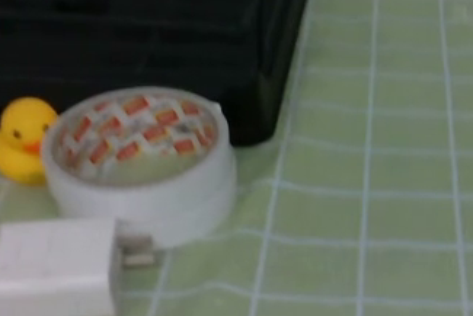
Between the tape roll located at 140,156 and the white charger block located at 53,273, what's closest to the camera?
white charger block
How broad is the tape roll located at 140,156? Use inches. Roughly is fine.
4
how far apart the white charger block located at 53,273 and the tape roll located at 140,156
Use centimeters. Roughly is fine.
12
